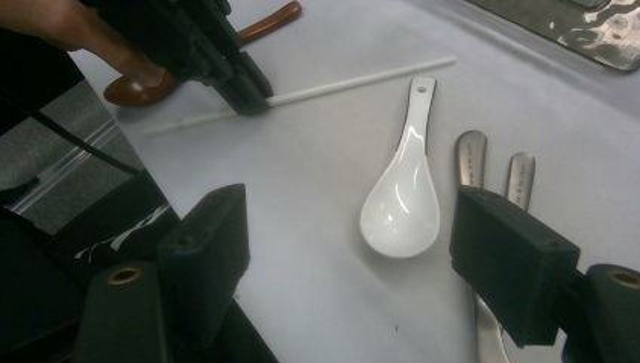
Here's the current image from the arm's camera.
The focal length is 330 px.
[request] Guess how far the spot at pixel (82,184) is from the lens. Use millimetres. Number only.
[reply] 1134
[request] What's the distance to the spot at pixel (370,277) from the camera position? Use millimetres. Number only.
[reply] 186
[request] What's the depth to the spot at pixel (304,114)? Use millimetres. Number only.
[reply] 244
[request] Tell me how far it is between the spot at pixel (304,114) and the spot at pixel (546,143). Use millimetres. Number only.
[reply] 158
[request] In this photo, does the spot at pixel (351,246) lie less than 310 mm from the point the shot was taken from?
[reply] Yes
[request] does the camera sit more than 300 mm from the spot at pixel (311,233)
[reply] No
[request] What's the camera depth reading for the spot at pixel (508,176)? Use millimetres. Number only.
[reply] 193
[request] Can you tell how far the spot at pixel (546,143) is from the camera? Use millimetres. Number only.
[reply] 197
